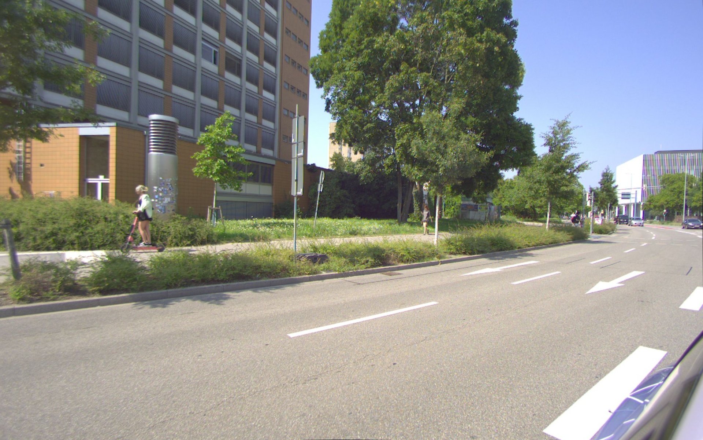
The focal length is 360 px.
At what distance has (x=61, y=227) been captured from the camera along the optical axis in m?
10.6

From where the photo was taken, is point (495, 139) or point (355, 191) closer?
point (495, 139)

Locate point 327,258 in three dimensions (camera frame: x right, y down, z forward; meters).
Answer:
(-0.53, 1.11, 9.88)

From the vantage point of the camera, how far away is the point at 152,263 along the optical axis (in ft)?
23.9

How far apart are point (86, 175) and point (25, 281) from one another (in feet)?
53.3

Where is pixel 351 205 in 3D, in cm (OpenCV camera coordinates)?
(44, -89, 3362)

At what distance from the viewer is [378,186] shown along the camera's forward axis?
117 feet

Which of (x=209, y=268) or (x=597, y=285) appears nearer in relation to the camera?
(x=209, y=268)

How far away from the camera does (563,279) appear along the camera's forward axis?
883 centimetres

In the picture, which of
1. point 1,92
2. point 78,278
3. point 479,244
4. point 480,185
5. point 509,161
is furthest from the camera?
point 480,185

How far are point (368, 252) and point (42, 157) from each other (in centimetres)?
1961

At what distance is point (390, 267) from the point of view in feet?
32.9

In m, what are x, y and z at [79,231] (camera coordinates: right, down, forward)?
(-7.88, 0.44, 10.72)

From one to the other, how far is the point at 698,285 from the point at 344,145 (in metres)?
26.0

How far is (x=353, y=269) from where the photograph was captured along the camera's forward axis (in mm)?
9167

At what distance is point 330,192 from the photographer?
106 ft

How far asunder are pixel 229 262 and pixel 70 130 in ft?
55.5

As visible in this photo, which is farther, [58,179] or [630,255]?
[58,179]

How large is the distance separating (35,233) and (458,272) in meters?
11.7

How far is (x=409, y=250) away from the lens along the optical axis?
1124 centimetres

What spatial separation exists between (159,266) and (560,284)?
862 cm

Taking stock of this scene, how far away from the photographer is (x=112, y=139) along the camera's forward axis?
1779 centimetres

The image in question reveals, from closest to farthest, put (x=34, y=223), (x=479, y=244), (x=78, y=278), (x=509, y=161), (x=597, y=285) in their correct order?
(x=78, y=278) → (x=597, y=285) → (x=34, y=223) → (x=479, y=244) → (x=509, y=161)
